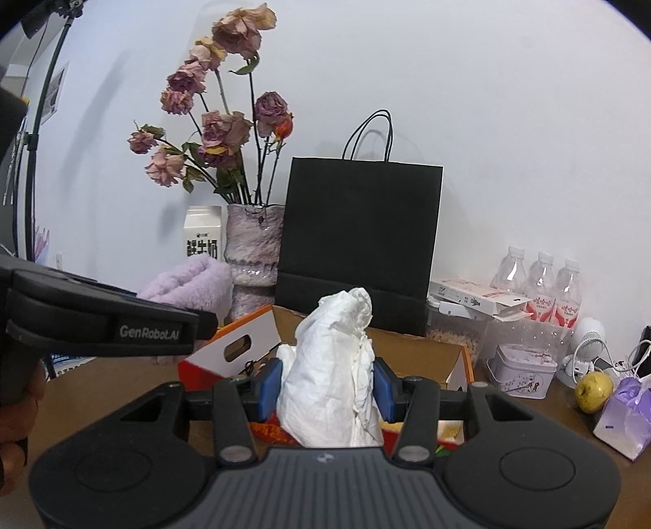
How far do you reckon the spot at pixel [339, 63] is from the spot at pixel [424, 227]?
[A] 840 mm [B] 202 mm [C] 412 mm [D] 1713 mm
C
Which sits closer to the camera, the spot at pixel [339, 63] or the spot at pixel [574, 321], in this frame?
[A] the spot at pixel [339, 63] [B] the spot at pixel [574, 321]
B
What's the camera depth reading for the spot at pixel [387, 175]?
[A] 206 mm [B] 426 mm
B
Tell me: the spot at pixel [424, 227] or the spot at pixel [113, 484], which is nearer the camera?
[A] the spot at pixel [424, 227] [B] the spot at pixel [113, 484]
B
How far is the spot at pixel [113, 484] from the spot at pixel [387, 175]?
[A] 656 mm [B] 463 mm
B
Depth to the spot at pixel [451, 151], please.
[A] 480 mm [B] 272 mm [C] 87 mm [D] 154 mm
A
how far between the spot at pixel [574, 321] and the spot at pixel [226, 116]
[A] 327 mm [B] 688 mm
B
Camera distance of the spot at pixel [226, 116]?
[A] 387 mm [B] 820 mm [C] 183 mm [D] 1735 mm
A
